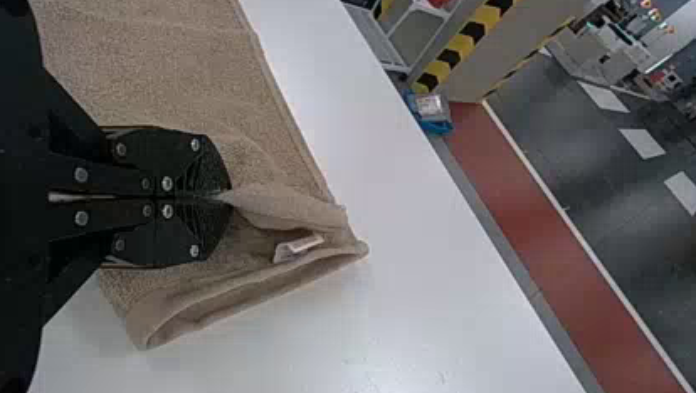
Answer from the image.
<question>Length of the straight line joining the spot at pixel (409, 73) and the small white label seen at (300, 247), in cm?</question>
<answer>roughly 224.8 centimetres</answer>
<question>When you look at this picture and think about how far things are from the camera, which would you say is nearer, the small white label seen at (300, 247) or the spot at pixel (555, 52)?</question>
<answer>the small white label seen at (300, 247)</answer>
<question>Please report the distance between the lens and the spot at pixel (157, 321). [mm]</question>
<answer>roughly 182 millimetres</answer>
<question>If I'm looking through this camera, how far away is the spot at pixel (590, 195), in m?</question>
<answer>roughly 3.084 metres</answer>
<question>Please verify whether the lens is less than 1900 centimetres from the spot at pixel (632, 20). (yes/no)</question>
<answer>yes</answer>
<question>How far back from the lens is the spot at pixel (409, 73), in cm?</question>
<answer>roughly 229.3 centimetres</answer>
